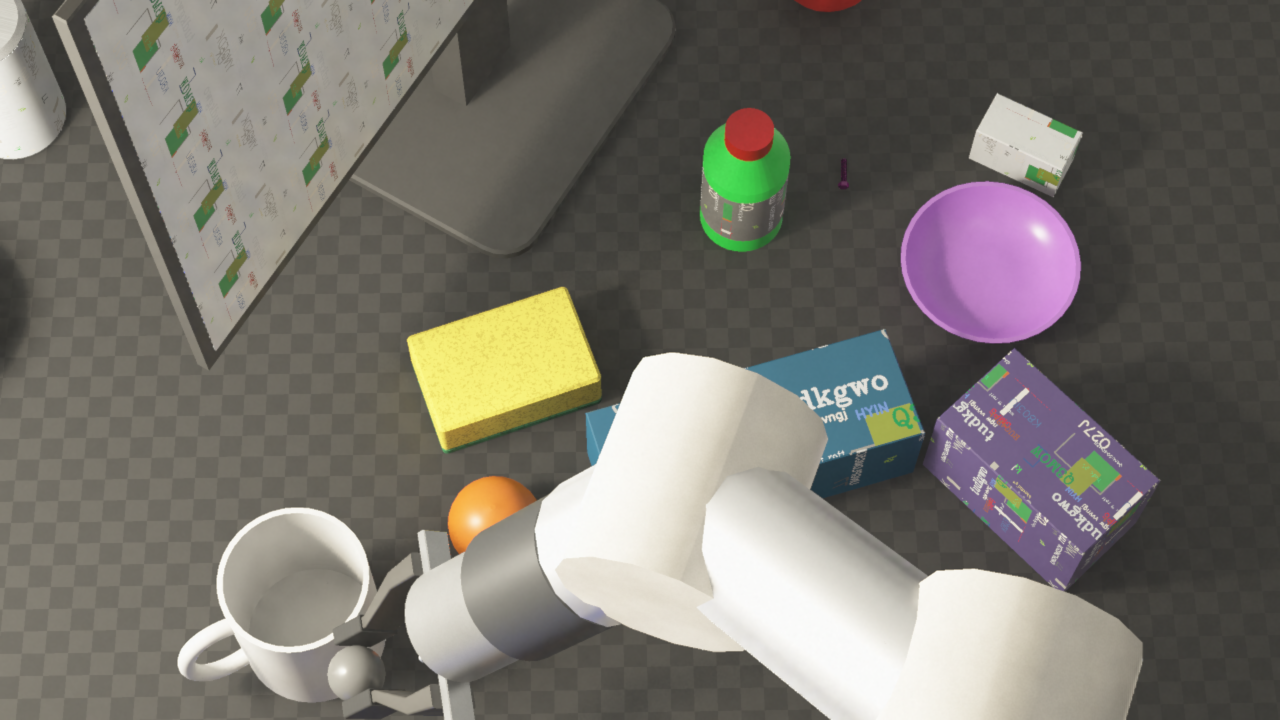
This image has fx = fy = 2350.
please estimate depth for the bottle near x=744, y=181
Answer:
The bottle near x=744, y=181 sits about 145 cm away.
please estimate depth for the spot at x=1110, y=438
Answer:
The spot at x=1110, y=438 sits about 139 cm away.
please estimate depth for the sponge near x=505, y=369
Answer:
The sponge near x=505, y=369 sits about 145 cm away.
please estimate depth for the ball near x=355, y=671
Answer:
The ball near x=355, y=671 sits about 125 cm away.
please estimate depth for the box near x=1038, y=470
Answer:
The box near x=1038, y=470 sits about 138 cm away.
please estimate depth for the spot at x=126, y=49
Answer:
The spot at x=126, y=49 sits about 107 cm away.
The spot at x=256, y=278 is how far from the camera?
Answer:
Looks like 134 cm.
